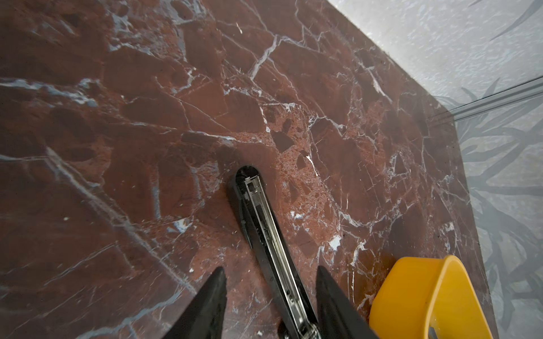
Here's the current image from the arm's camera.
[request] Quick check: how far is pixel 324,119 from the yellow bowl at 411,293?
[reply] 0.22 meters.
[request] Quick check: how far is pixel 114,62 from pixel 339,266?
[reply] 0.28 meters.
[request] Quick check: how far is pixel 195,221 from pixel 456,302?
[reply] 0.37 meters.
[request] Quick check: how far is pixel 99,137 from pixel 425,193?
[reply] 0.51 meters.
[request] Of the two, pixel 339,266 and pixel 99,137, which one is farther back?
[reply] Pixel 339,266.
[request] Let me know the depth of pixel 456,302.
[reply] 0.27 meters.
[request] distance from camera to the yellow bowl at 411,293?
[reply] 0.21 meters.
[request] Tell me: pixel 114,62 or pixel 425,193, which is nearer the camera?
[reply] Pixel 114,62.
